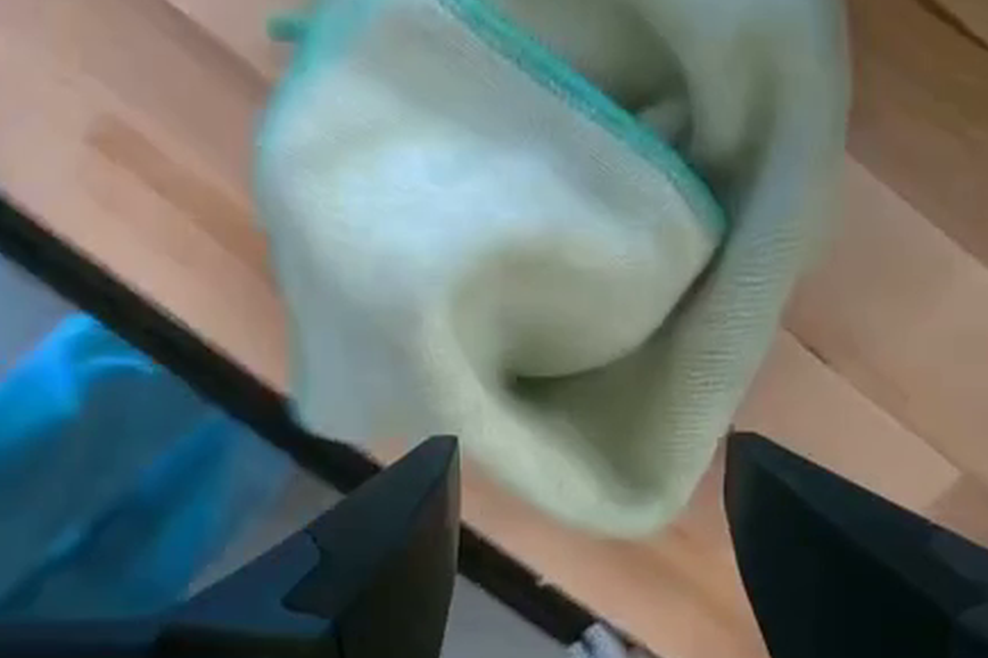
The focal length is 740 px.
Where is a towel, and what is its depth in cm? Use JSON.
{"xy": [554, 130], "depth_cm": 16.6}
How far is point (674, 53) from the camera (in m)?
0.16
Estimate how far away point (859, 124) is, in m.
0.21
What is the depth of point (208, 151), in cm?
24.4
